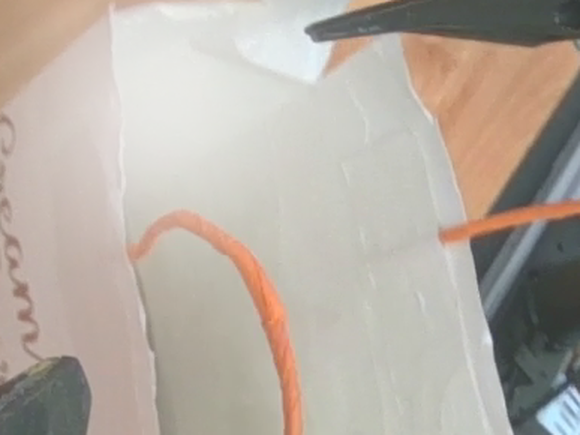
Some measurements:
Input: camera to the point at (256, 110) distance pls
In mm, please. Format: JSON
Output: {"value_mm": 381}
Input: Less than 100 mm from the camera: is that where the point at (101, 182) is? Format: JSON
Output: {"value": false}
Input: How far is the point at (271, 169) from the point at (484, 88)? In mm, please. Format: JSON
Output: {"value_mm": 424}
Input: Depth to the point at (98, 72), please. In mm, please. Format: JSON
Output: {"value_mm": 263}
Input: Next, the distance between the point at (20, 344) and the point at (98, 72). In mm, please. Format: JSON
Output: {"value_mm": 100}
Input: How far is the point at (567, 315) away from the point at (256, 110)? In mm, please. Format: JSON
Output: {"value_mm": 394}
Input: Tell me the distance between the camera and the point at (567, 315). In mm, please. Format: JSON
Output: {"value_mm": 692}
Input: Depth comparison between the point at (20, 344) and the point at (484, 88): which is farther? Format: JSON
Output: {"value": "point at (484, 88)"}
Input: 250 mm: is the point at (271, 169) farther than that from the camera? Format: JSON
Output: {"value": true}
